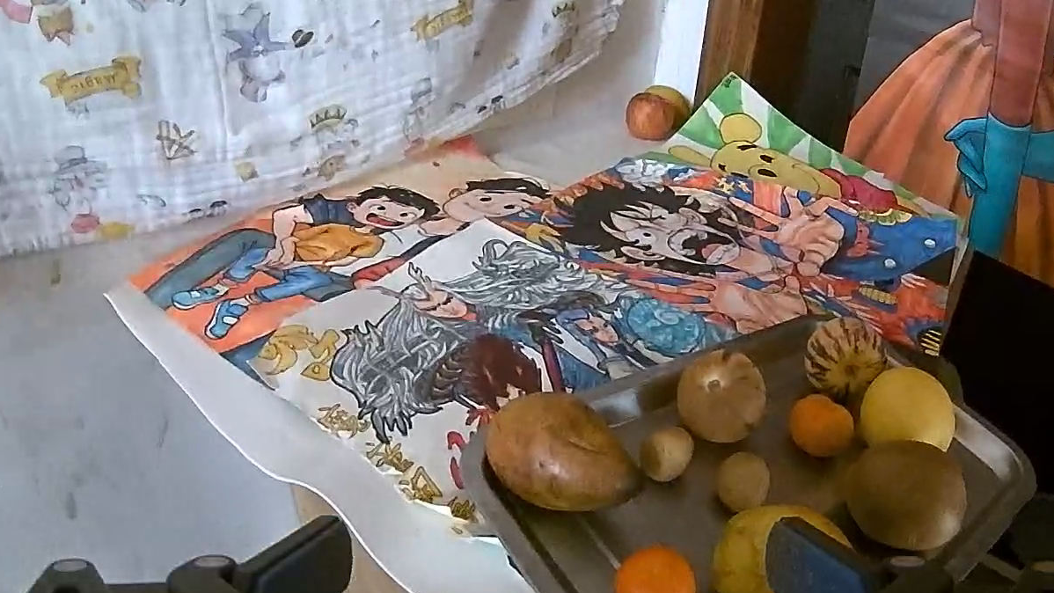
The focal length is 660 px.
distance camera the brown round fruit near <551, 450>
[cm] Say it as you would aloud. Answer: twenty-eight centimetres
distance camera the yellow fruit near <903, 406>
[cm] Say it as you would aloud. Answer: thirty-two centimetres
How wide is the brown round fruit near <551, 450> where the fingers would close on it? [cm] Say it as you would aloud. Answer: six centimetres
Compute the norm of the vector from the brown round fruit near <551, 450> to the yellow fruit near <903, 406>. [cm] Say it as you would aloud. Answer: nineteen centimetres
